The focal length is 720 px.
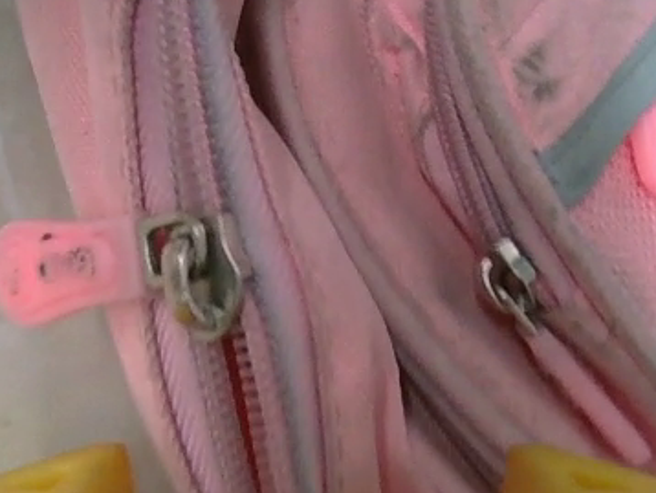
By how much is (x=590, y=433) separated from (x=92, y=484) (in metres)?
0.08

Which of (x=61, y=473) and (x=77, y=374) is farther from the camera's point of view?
(x=77, y=374)

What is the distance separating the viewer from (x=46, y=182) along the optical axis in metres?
0.13

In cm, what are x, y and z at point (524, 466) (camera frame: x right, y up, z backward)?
(2.3, -2.5, -8.4)

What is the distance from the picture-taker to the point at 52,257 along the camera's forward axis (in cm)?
8.7

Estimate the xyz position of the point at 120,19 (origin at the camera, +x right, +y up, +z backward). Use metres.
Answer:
(-0.024, 0.026, -0.081)

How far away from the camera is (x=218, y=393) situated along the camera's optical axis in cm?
8.4

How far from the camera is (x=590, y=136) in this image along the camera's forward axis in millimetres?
114

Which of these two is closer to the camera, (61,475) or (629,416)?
(61,475)

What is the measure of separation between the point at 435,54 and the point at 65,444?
0.288ft

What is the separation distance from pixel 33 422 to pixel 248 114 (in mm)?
70

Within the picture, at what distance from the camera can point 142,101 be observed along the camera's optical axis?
3.22 inches

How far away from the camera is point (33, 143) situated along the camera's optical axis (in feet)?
0.41

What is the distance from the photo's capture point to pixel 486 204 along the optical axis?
0.11 meters

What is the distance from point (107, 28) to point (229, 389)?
4.4 cm

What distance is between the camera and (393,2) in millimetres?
112

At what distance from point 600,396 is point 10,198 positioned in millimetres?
103

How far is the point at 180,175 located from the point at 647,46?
3.40 inches

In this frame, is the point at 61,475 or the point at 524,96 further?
the point at 524,96

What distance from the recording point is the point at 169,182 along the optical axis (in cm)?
8.2

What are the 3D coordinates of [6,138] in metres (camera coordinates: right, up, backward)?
(-0.057, 0.019, -0.125)
